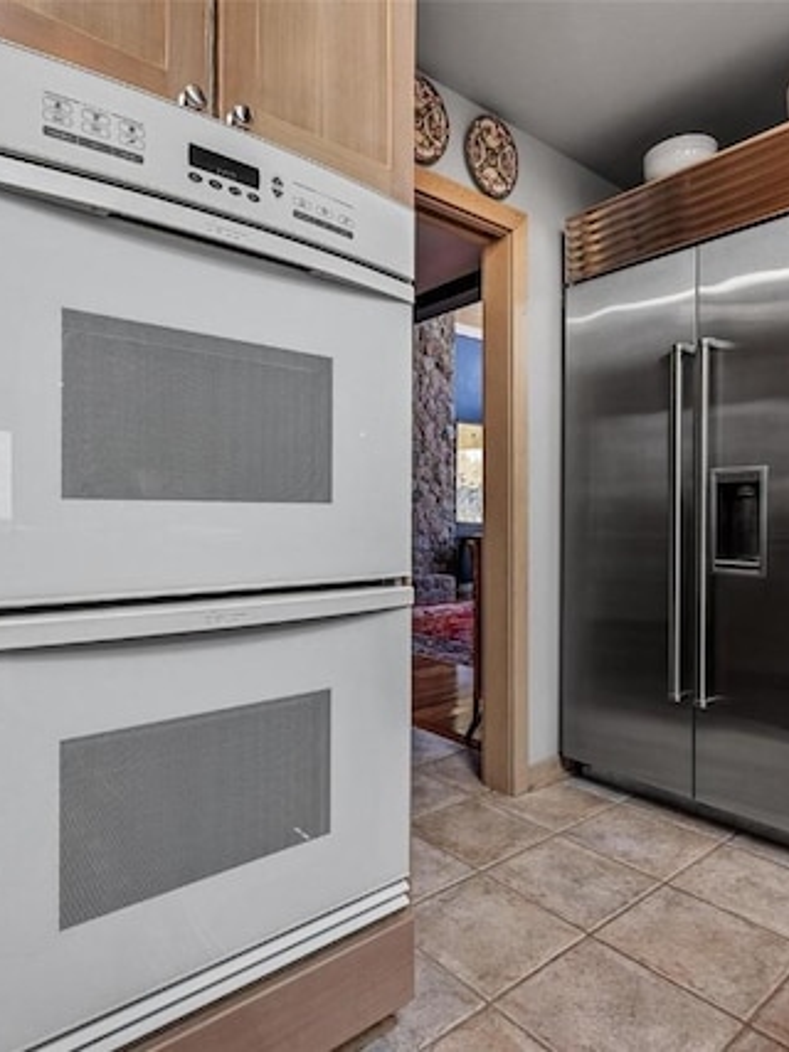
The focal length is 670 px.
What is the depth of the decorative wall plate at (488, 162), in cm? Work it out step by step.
Edges: (492, 114), (492, 198)
True span ≈ 28.6 cm
Span in the image = 198 - 114 = 84 px
Distance = focal length * true span / span in the image = 670 * 28.6 / 84 = 228.1 cm
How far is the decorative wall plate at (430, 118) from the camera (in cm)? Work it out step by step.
Edges: (427, 76), (426, 167)
True span ≈ 28.1 cm
Span in the image = sqrt((427 - 426)^2 + (167 - 76)^2) = 91 px
Distance = focal length * true span / span in the image = 670 * 28.1 / 91 = 206.9 cm
